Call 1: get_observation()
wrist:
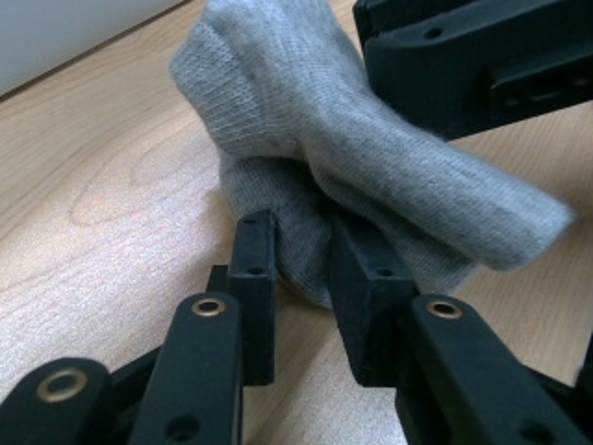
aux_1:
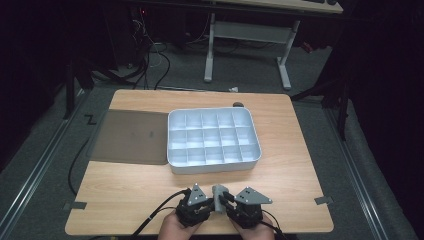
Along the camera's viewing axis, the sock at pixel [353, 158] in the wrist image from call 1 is 71 millimeters out.
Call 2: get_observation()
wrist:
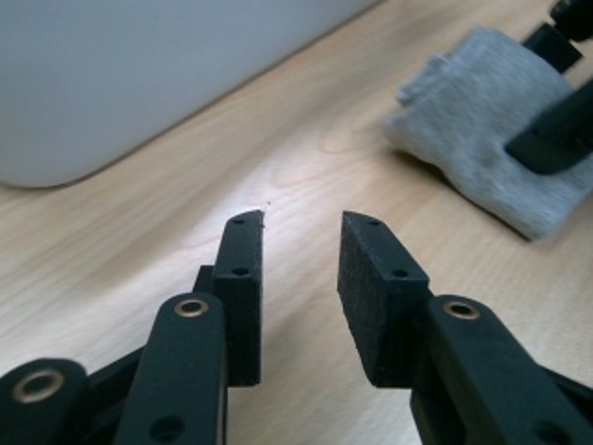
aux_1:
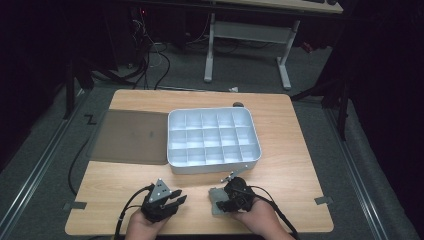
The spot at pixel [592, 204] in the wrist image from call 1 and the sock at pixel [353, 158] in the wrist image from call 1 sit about 148 millimeters from each other.
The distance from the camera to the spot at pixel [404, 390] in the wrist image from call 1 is 68 millimeters.
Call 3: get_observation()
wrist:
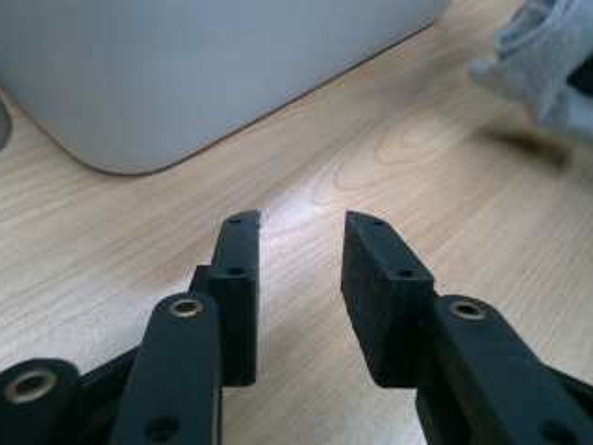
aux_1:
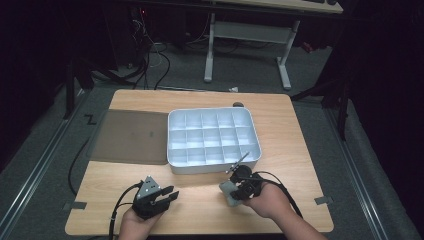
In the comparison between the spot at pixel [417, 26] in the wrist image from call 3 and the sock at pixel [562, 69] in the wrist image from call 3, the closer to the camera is the sock at pixel [562, 69] in the wrist image from call 3.
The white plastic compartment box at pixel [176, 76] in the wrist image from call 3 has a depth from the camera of 126 millimeters.
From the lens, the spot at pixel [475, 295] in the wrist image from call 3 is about 155 millimeters away.
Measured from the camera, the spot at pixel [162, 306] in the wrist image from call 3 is 68 millimeters away.
